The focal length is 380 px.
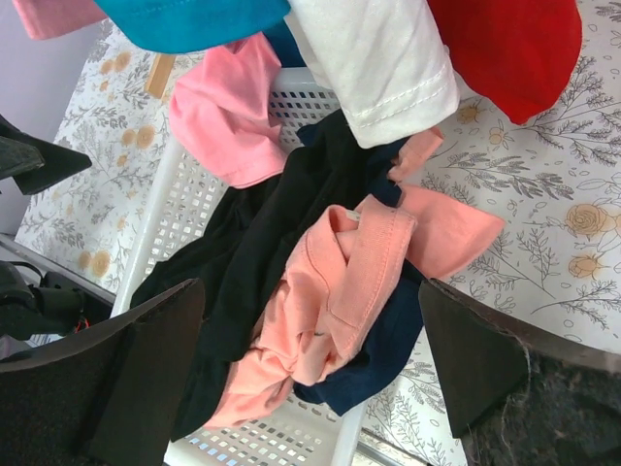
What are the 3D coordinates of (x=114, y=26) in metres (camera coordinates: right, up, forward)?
(-0.366, 0.386, 0.688)

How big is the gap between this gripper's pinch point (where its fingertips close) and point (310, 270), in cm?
8.3

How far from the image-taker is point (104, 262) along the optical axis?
1.831 feet

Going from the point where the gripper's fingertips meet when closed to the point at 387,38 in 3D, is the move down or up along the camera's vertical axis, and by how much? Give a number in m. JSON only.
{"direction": "up", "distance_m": 0.087}

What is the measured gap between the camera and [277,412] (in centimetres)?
37.6

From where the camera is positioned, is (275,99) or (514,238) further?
(275,99)

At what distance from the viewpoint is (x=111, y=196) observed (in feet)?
1.918

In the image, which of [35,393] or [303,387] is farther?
[303,387]

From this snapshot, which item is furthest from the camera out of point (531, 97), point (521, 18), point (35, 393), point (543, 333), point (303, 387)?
point (303, 387)

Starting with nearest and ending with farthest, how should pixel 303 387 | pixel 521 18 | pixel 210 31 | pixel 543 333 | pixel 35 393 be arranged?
pixel 35 393
pixel 543 333
pixel 210 31
pixel 521 18
pixel 303 387

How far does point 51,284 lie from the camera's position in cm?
57.7

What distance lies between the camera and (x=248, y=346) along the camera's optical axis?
26.8 cm

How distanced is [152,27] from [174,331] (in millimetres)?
96

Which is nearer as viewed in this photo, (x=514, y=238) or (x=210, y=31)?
(x=210, y=31)

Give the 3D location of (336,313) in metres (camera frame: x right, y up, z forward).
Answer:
(0.013, -0.043, 0.214)

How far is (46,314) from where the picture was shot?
48.5cm

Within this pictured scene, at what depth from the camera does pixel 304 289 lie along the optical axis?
232 millimetres

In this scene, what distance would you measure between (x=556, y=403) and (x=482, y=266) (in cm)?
29.2

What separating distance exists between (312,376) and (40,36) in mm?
237

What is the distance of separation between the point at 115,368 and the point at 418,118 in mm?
140

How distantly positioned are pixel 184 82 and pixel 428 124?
0.292m

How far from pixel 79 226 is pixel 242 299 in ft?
1.555

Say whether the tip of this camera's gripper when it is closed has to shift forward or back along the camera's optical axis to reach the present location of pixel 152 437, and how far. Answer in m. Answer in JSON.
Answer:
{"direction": "back", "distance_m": 0.046}

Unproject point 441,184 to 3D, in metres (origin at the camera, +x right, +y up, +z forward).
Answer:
(0.124, 0.051, 0.369)

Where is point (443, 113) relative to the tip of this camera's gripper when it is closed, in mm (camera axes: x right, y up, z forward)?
(56, 71, 11)

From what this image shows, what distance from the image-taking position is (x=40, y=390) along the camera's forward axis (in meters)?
0.061

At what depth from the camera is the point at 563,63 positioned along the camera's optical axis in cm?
20.7
